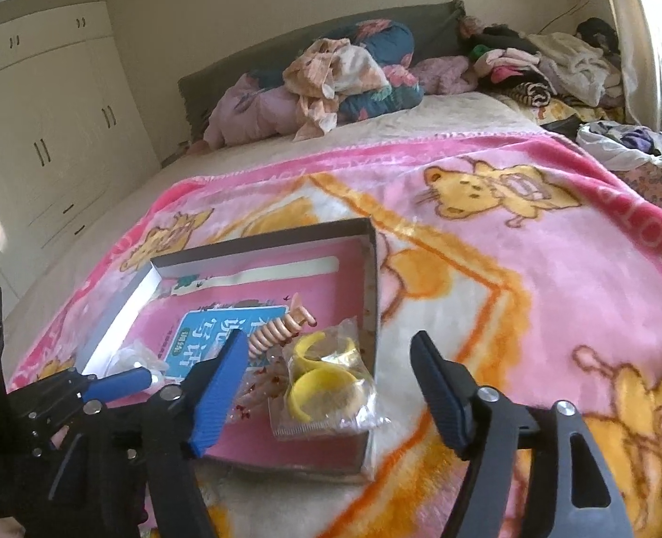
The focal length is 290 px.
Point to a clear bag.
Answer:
[327, 386]

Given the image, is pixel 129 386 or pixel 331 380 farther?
pixel 129 386

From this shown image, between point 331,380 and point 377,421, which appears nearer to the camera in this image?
point 377,421

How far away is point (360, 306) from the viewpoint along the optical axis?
0.785 ft

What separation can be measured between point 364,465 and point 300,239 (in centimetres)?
23.2

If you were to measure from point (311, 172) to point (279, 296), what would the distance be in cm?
33.4

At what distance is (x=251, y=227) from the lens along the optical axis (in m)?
0.418

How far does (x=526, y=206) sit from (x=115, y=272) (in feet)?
2.243

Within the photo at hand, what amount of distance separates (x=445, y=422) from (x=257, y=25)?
2.435m

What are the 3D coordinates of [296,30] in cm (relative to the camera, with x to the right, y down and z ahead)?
(-24.4, -168.2, 152.2)

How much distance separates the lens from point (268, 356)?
194mm

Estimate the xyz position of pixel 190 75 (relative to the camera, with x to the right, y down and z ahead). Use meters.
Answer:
(-1.140, -1.553, 1.758)

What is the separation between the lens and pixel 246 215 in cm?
46.1

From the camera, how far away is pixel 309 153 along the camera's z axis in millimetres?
749

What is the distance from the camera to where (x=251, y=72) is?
157.3 centimetres

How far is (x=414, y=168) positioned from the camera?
43.9cm

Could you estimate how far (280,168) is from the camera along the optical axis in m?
0.596

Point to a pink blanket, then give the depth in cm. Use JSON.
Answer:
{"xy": [498, 244], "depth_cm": 24.7}

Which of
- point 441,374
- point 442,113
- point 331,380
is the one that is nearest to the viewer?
point 441,374
